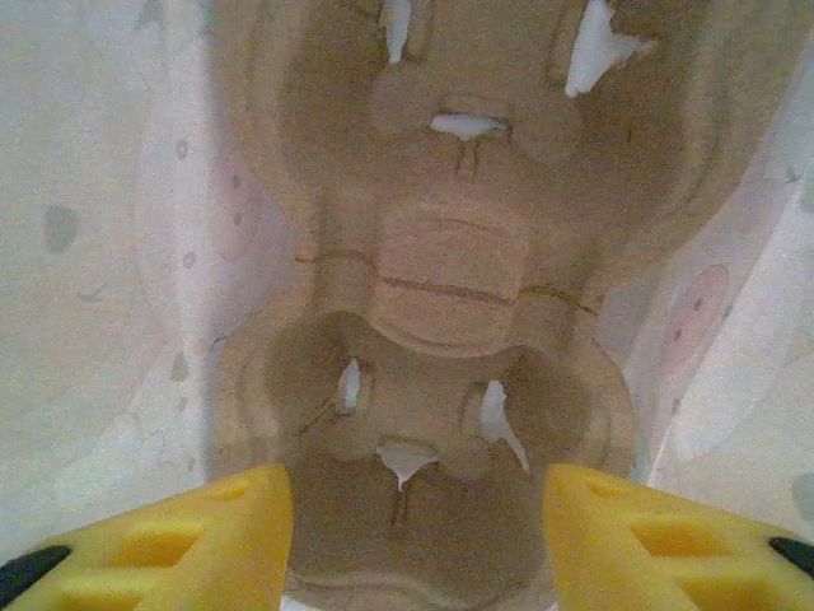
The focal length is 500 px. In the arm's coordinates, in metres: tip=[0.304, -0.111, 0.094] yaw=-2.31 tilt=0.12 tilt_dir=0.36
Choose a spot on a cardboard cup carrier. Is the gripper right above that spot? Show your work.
Cardboard cup carrier: at (433, 293)
Spot straight below the gripper: (439, 320)
Gap right in the picture ≈ 0.001 m
Gap up in the picture ≈ 0.028 m
Picture right, in the arm's axes = (cos(yaw), sin(yaw)) = (cos(-2.31), sin(-2.31)) = (-0.674, -0.739)
Picture up, in the arm's axes = (-sin(yaw), cos(yaw)) = (0.739, -0.674)
Move = gap right × picture right + gap up × picture up = 0.001 × (-0.674, -0.739) + 0.028 × (0.739, -0.674) = (0.020, -0.020) m
Target = tip + move = (0.304, -0.111) + (0.020, -0.020) = (0.324, -0.131) m
Length of the move = √(0.020² + (-0.020)²) = 0.028 m
Lined up (within 0.02 m)? 0.028 ≥ 0.02, so no
